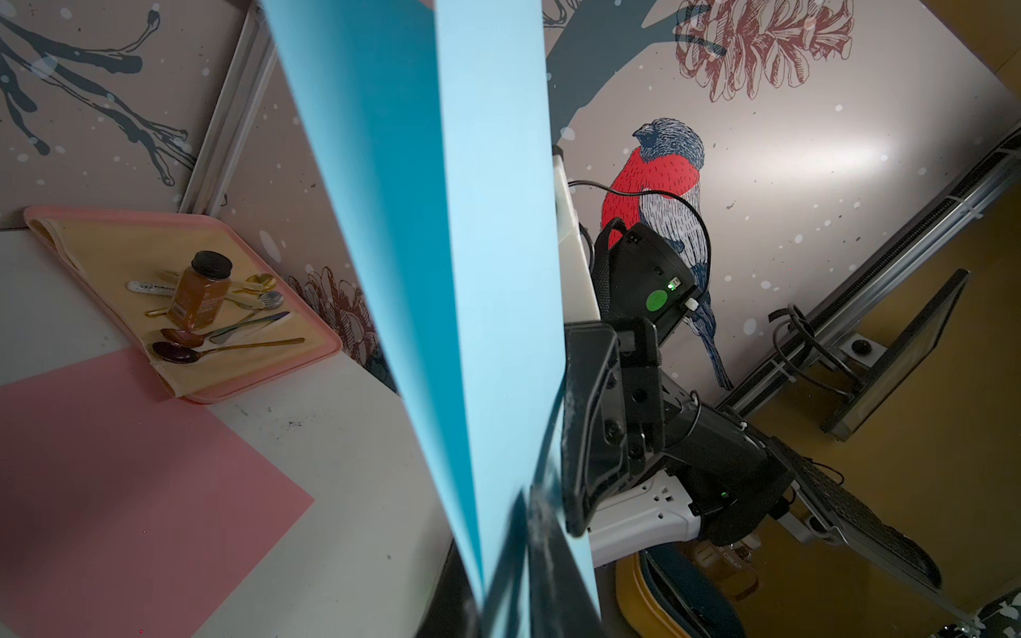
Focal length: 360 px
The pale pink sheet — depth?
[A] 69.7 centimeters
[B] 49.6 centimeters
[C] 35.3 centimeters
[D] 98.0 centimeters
[C] 35.3 centimeters
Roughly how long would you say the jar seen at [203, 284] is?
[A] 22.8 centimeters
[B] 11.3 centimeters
[B] 11.3 centimeters
